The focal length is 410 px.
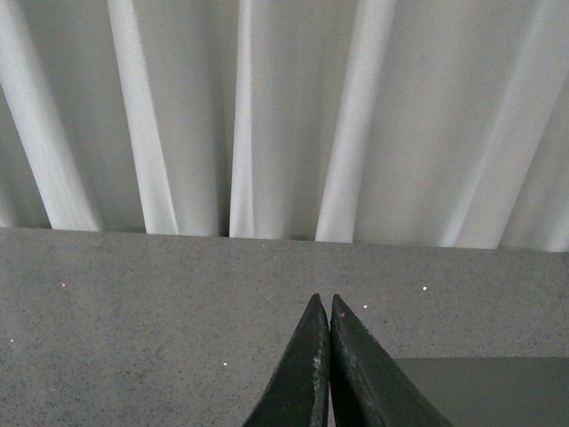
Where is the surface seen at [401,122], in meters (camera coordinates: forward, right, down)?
(0.562, 0.159, -0.123)

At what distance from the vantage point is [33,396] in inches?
14.71

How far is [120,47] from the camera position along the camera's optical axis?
0.452m

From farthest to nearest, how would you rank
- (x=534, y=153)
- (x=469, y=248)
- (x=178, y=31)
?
(x=469, y=248)
(x=534, y=153)
(x=178, y=31)

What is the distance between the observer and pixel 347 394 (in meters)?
0.075

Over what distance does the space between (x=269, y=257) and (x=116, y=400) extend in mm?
269

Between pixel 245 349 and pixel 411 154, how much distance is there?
1.175 feet

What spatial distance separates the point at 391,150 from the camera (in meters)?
0.580

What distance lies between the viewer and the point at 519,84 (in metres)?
0.478

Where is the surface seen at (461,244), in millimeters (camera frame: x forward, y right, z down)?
(622, 269, 47)

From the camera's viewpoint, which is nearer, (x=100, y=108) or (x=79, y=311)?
(x=79, y=311)

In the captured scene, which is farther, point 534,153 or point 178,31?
point 534,153

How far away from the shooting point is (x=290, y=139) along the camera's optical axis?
552 mm

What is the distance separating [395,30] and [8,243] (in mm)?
583

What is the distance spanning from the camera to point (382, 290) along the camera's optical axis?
531 mm

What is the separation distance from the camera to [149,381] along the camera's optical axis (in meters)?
0.395

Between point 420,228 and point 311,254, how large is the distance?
0.624ft

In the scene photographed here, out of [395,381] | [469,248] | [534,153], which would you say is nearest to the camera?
[395,381]

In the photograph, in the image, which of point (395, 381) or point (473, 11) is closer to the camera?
point (395, 381)

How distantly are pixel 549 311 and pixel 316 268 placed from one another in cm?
30.1

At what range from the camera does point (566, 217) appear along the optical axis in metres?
0.609

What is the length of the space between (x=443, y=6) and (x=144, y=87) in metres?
0.360

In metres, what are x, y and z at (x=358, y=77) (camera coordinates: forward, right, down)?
(0.471, 0.085, -0.154)
